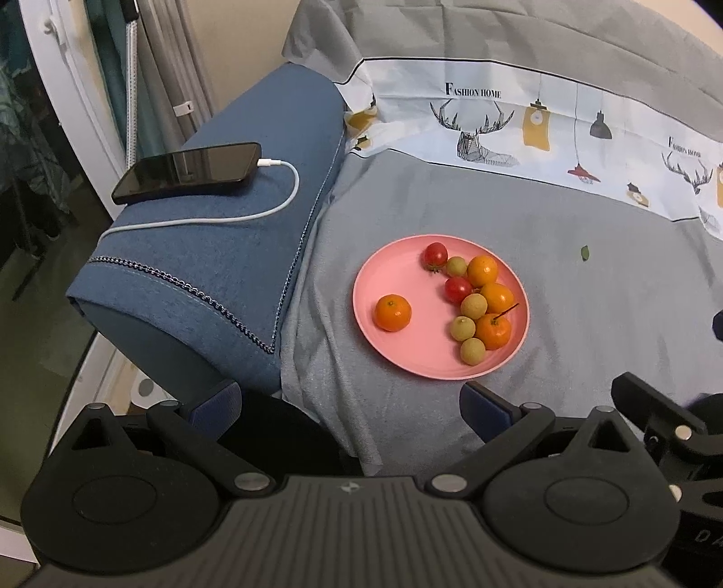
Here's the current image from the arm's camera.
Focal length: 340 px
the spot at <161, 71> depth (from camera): 55.8 cm.
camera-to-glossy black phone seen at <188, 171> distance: 28.9 cm.
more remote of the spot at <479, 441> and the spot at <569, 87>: The spot at <569, 87>.
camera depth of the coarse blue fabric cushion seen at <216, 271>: 25.4 cm.
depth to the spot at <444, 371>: 32.4 cm.
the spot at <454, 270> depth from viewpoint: 38.6 cm.
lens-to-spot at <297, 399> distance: 31.4 cm.
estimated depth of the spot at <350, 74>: 54.9 cm.
